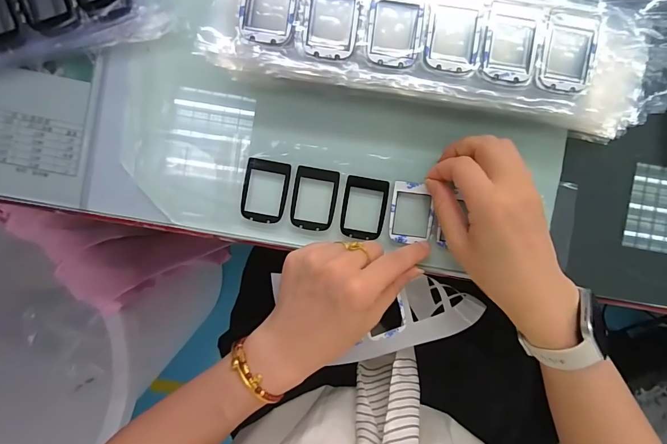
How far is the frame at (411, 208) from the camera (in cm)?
31.0
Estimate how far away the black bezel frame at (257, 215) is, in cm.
30.6
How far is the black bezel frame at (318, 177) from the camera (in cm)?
30.7
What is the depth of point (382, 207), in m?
0.307
